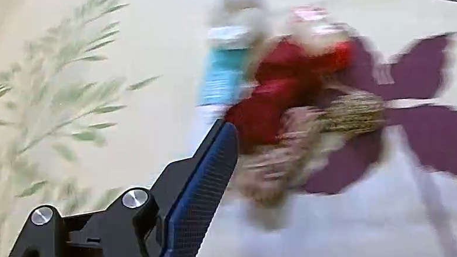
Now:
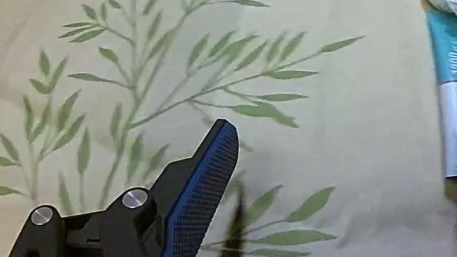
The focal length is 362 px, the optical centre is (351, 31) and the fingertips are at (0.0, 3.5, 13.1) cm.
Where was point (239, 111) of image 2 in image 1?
[75, 138]
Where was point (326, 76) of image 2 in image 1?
[130, 108]
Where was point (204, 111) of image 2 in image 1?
[57, 139]
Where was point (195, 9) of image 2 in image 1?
[61, 67]
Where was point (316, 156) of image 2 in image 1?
[114, 166]
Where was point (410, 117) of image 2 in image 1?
[186, 133]
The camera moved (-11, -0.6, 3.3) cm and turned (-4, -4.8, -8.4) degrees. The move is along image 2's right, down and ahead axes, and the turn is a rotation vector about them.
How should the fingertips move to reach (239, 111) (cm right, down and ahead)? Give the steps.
In image 1: (75, 138)
Lens distortion: too large to triangulate
Depth by eye ≈ 14.7 cm
Right of the camera ≈ -4.8 cm
Down from the camera ≈ 3.4 cm
Offset = (right, down, depth) - fingertips = (-4.8, 3.4, 14.7) - (0.0, 3.5, 13.1) = (-4.8, -0.1, 1.6) cm
Is that point where the fingertips would close? no
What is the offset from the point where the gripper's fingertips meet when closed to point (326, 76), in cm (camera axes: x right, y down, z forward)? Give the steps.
In image 1: (130, 108)
Lens distortion: too large to triangulate
Depth by eye ≈ 16.2 cm
Right of the camera = (x - centre x) · depth / focal length = (326 - 351) · 16.2 / 362 = -1.1 cm
Down from the camera = (y - centre y) · depth / focal length = (76 - 31) · 16.2 / 362 = 2.0 cm
Offset = (right, down, depth) - fingertips = (-1.1, 2.0, 16.2) - (0.0, 3.5, 13.1) = (-1.1, -1.5, 3.1) cm
Is that point where the fingertips would close? no
